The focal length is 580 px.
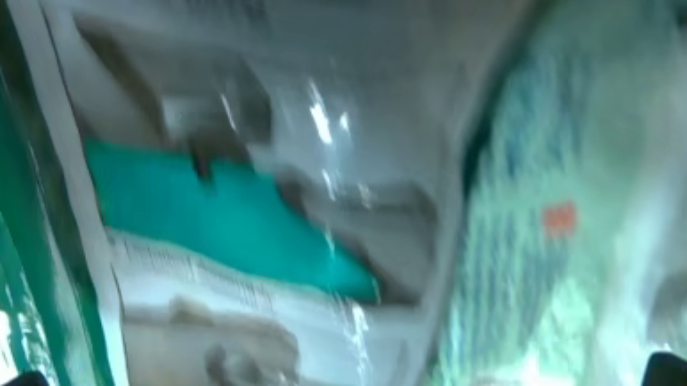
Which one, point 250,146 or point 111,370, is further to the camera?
point 111,370

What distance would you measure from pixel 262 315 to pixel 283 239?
0.020m

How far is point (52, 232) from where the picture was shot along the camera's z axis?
0.093 meters

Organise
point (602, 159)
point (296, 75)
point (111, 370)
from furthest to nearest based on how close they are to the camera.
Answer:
point (111, 370), point (602, 159), point (296, 75)

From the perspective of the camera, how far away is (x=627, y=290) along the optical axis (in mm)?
100

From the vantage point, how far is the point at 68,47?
67 millimetres

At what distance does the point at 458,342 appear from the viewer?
0.113 meters

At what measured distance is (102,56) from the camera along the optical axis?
0.067 meters

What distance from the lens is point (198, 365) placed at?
10.8 centimetres

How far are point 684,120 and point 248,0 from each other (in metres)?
0.060

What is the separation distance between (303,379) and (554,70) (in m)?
0.067

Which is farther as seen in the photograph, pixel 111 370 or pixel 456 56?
pixel 111 370

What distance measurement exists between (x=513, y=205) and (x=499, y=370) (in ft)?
0.146

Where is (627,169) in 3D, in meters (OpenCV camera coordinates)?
(0.042, -0.003, 0.086)

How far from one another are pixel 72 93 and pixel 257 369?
0.190ft

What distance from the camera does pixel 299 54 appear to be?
2.44 inches

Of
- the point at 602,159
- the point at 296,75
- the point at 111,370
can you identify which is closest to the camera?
the point at 296,75

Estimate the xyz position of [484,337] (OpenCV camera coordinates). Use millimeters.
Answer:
(27, 28, 111)

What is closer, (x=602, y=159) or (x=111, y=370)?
(x=602, y=159)

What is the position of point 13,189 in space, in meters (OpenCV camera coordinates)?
(-0.051, -0.001, 0.088)

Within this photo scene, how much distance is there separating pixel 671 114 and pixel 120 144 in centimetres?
7.4

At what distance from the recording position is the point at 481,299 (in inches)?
4.10

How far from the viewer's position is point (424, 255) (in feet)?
0.268
